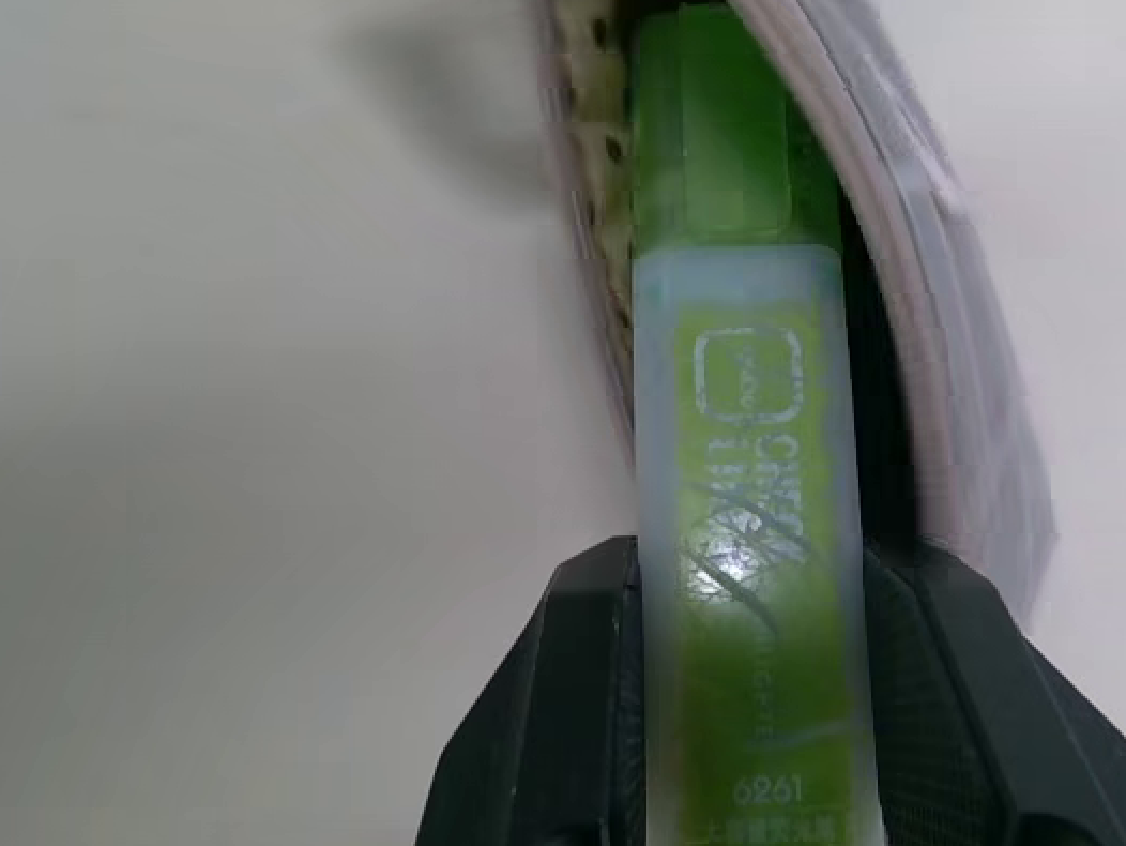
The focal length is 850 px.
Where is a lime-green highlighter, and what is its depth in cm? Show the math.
Pixel: (767, 842)
Endpoints: (640, 495), (854, 489)
Size in pixels = √((854 − 640)² + (495 − 489)²) = 214 px
Actual size ≈ 2.1 cm
Depth = focal length × actual size ÷ size in pixels = 850 × 2.1 ÷ 214 = 8.3 cm
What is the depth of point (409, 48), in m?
0.145
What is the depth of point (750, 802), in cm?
8.3
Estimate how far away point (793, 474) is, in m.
0.084
